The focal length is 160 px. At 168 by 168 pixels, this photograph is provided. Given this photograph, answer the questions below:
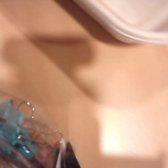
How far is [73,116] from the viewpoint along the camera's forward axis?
0.140 m

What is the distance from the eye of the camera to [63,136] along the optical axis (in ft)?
0.452

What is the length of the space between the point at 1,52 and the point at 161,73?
0.484 feet

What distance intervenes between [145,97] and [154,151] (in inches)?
1.78

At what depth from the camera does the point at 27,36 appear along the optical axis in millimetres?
150

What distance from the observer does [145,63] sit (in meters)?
0.145

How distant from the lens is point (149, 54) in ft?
0.478

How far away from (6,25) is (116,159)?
0.158 metres

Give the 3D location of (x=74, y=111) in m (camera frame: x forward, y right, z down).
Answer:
(0.141, -0.008, 0.025)

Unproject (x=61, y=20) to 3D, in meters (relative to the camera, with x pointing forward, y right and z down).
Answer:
(0.151, -0.022, -0.061)

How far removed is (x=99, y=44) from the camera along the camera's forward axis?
14.8cm

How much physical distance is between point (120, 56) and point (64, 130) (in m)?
0.083

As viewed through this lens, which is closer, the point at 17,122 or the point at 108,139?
the point at 17,122

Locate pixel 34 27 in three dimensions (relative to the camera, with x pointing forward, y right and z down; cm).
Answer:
(15.1, -4.7, -5.4)

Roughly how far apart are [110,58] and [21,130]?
9.5 centimetres

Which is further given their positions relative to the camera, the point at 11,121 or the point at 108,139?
the point at 108,139

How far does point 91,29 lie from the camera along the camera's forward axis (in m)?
0.149

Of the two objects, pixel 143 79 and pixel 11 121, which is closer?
pixel 11 121

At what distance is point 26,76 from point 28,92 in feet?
0.050

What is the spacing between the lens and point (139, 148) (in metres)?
0.137

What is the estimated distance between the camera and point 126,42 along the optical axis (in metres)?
0.146
